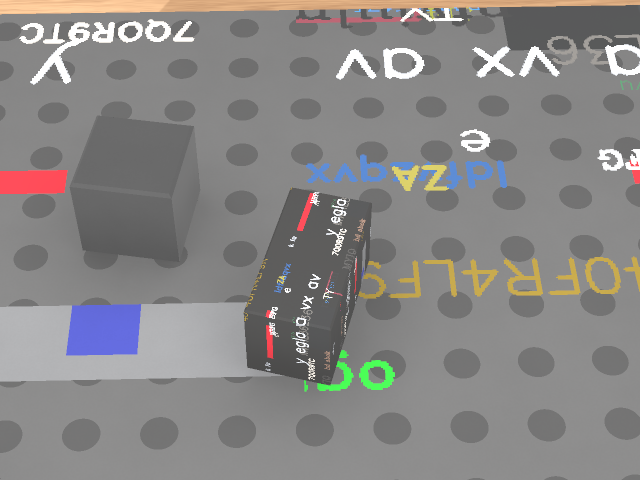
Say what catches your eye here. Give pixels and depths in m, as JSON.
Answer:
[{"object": "box", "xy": [308, 286], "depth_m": 0.513}]

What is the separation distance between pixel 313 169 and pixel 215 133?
0.173ft

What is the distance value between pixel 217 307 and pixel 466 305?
107 millimetres

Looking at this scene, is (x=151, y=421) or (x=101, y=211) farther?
(x=101, y=211)

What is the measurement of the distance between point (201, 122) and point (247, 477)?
0.651ft

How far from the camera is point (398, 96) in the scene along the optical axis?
64.2cm

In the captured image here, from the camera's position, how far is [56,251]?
57.6cm

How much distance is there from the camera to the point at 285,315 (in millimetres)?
504

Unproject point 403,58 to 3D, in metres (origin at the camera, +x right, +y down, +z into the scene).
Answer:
(0.042, -0.092, 0.661)

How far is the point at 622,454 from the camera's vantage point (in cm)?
50.8

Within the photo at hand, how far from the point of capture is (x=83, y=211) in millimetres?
554

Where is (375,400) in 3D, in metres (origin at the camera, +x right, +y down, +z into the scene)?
(0.022, 0.065, 0.525)

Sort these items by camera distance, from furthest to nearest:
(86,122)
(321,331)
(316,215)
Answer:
1. (86,122)
2. (316,215)
3. (321,331)

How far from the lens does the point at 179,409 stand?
1.711 feet

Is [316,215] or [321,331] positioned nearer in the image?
[321,331]

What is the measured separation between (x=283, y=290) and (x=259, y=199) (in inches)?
3.70

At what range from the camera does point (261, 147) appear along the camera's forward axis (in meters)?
0.62

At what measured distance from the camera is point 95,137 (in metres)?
0.56
